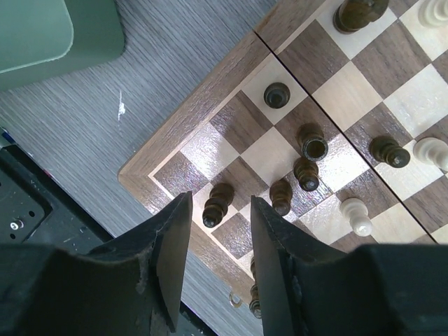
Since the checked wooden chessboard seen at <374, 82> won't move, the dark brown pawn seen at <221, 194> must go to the right in the image to meet it.
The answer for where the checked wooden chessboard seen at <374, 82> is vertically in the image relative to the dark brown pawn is up.
